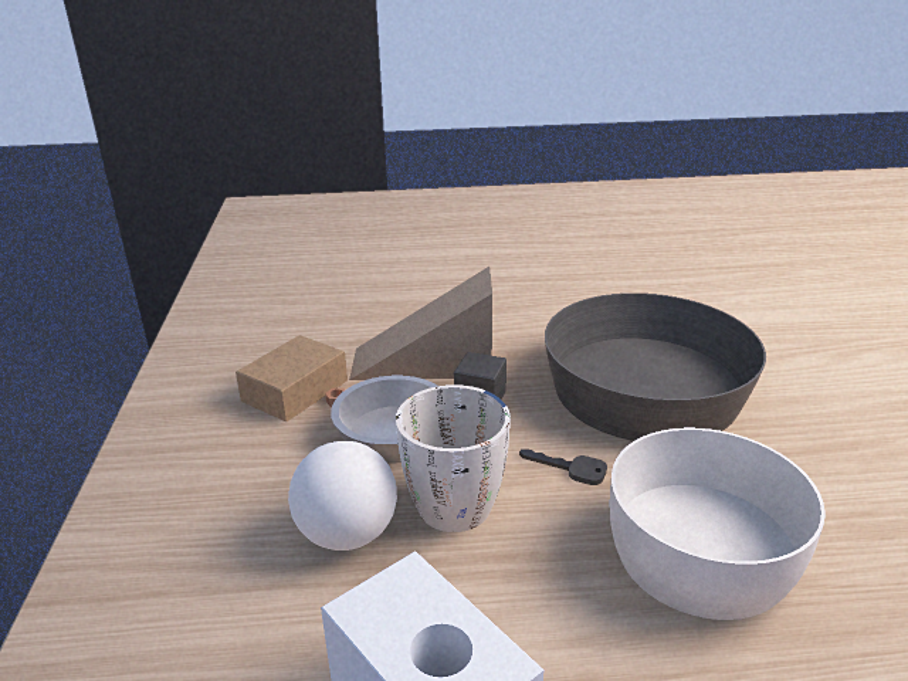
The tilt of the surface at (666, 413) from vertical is 12 deg.
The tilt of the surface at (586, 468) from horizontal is 0 deg.
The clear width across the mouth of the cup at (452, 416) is 5.3 cm.
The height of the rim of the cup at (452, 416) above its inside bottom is 5.4 cm.
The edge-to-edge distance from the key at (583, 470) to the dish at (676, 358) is 2.8 cm.
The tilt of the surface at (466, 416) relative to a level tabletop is 86 deg.
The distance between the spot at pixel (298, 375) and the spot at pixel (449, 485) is 15.9 cm.
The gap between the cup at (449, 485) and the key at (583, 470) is 3.5 cm.
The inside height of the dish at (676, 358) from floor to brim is 3.3 cm.
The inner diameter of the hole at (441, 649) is 2.2 cm.
